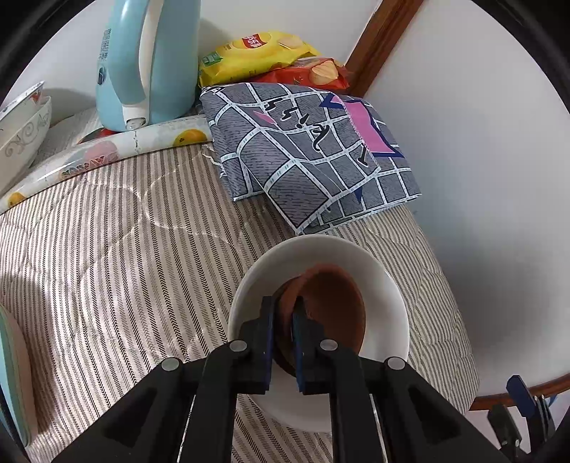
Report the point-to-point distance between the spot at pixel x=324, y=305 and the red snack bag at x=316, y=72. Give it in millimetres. About 291 mm, straight-line.
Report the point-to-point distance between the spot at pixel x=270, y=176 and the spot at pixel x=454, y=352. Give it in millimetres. About 327 mm, straight-line.
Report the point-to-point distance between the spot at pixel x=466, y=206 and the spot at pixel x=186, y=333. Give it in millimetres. About 462 mm, straight-line.
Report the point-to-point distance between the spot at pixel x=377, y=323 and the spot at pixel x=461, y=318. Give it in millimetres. About 244 mm, straight-line.
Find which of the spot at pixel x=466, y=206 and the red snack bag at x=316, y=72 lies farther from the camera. the spot at pixel x=466, y=206
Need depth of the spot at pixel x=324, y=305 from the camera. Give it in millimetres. Roughly 138 mm from the viewpoint.
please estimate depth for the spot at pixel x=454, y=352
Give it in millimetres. Around 210 mm.
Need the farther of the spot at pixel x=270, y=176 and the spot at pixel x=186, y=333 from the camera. I think the spot at pixel x=270, y=176.
